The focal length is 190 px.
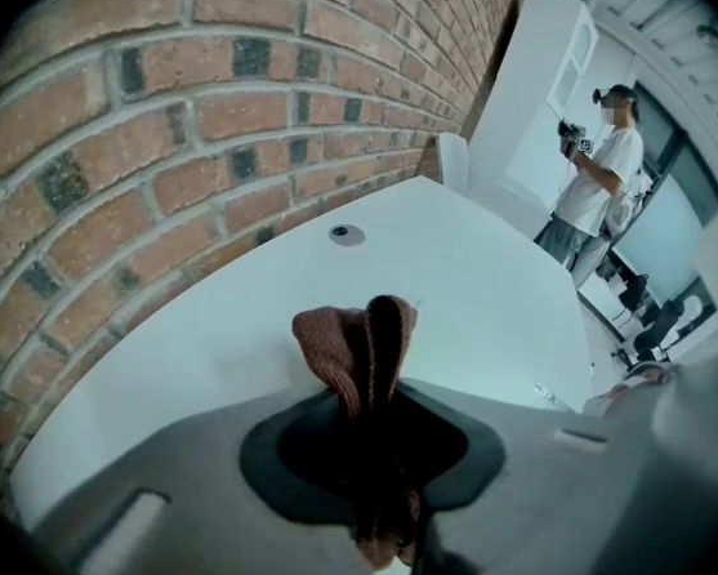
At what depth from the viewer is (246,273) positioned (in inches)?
9.29

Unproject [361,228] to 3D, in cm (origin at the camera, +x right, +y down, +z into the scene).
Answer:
(0.4, -10.4, 33.4)

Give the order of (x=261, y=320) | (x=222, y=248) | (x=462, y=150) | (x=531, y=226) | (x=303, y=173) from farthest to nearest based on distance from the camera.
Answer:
(x=531, y=226)
(x=462, y=150)
(x=303, y=173)
(x=222, y=248)
(x=261, y=320)

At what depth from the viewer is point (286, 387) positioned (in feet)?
0.54

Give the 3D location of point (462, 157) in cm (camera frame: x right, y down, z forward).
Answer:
(47.8, -61.0, 74.0)

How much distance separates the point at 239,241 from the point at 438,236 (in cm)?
35.5

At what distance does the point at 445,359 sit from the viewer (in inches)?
8.28

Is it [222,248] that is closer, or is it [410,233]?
[222,248]

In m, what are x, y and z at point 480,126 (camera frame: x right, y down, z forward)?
(0.613, -0.830, 0.719)

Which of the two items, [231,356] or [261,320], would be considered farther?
[261,320]

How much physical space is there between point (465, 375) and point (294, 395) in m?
0.19

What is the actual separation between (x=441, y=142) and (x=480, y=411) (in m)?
0.75

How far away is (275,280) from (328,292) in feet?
0.23

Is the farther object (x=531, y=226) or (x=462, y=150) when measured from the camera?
(x=531, y=226)

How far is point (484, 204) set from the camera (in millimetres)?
930

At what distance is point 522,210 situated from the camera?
0.84 m

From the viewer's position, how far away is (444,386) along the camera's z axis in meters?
0.19

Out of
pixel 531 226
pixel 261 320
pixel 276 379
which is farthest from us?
pixel 531 226

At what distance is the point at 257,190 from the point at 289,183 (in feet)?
0.18

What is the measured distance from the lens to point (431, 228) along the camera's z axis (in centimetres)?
38.2

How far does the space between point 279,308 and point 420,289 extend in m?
0.19

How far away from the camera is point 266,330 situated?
0.644ft

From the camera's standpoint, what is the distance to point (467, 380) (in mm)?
197
